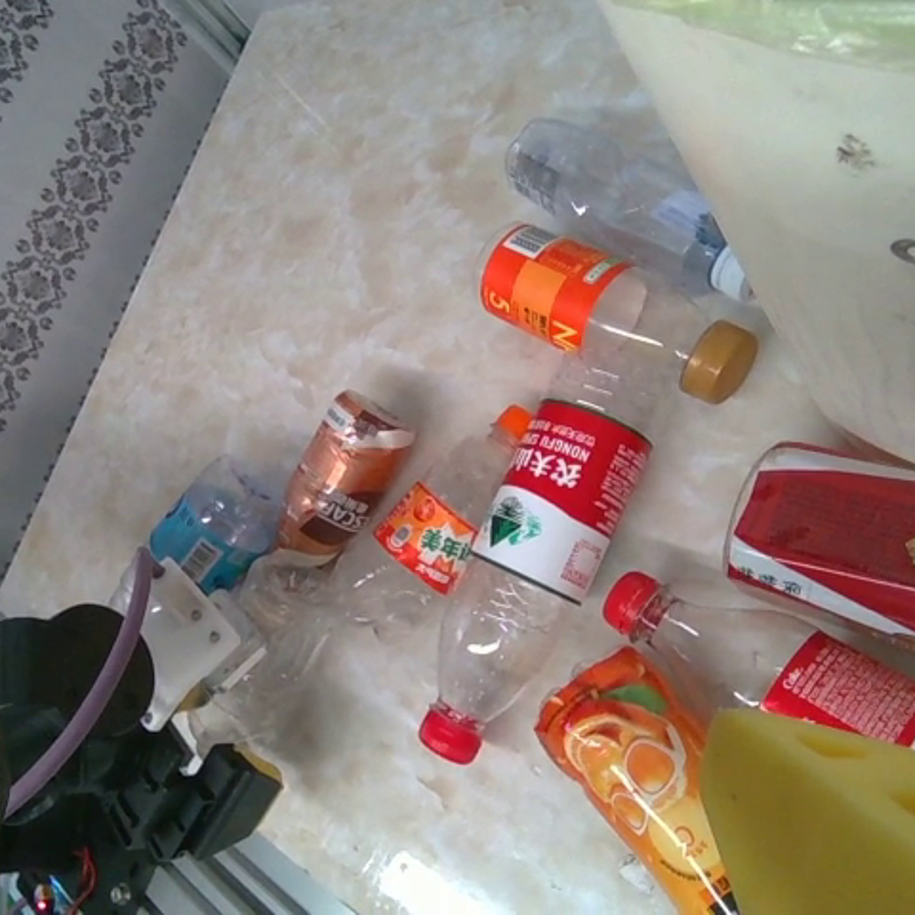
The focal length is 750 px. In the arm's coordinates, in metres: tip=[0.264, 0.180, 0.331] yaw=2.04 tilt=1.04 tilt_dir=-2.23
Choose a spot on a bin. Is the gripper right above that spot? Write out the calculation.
Bin: pixel (824, 210)
Going straight down, the gripper lands at: (780, 798)
Offset right in the picture ≈ 0.070 m
Offset up in the picture ≈ 0.108 m
Picture right, in the arm's axes = (cos(yaw), sin(yaw)) = (cos(2.04), sin(2.04)) = (-0.452, 0.892)
Picture up, in the arm's axes = (-sin(yaw), cos(yaw)) = (-0.892, -0.452)
Move = offset right × picture right + offset up × picture up = 0.070 × (-0.452, 0.892) + 0.108 × (-0.892, -0.452) = (-0.128, 0.014) m
New position = tip + move = (0.264, 0.180) + (-0.128, 0.014) = (0.136, 0.194) m
Distance to move = √((-0.128)² + 0.014²) = 0.129 m
Lined up (within 0.02 m)? 0.129 ≥ 0.02, so no
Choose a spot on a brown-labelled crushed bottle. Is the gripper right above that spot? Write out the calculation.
Brown-labelled crushed bottle: pixel (340, 477)
Going straight down, the gripper lands at: (780, 798)
Offset right in the picture ≈ -0.196 m
Offset up in the picture ≈ 0.188 m
Picture right, in the arm's axes = (cos(yaw), sin(yaw)) = (cos(2.04), sin(2.04)) = (-0.452, 0.892)
Picture up, in the arm's axes = (-sin(yaw), cos(yaw)) = (-0.892, -0.452)
Move = offset right × picture right + offset up × picture up = -0.196 × (-0.452, 0.892) + 0.188 × (-0.892, -0.452) = (-0.079, -0.260) m
New position = tip + move = (0.264, 0.180) + (-0.079, -0.260) = (0.185, -0.080) m
Distance to move = √((-0.079)² + (-0.260)²) = 0.272 m
Lined up (within 0.02 m)? 0.272 ≥ 0.02, so no
